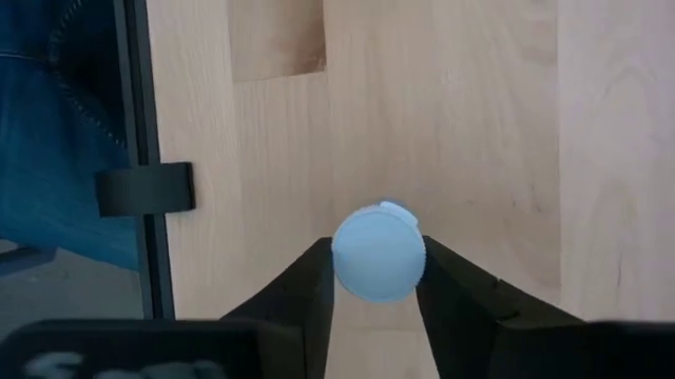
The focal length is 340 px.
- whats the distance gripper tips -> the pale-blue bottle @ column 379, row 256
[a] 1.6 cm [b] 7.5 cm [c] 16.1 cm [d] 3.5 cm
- a
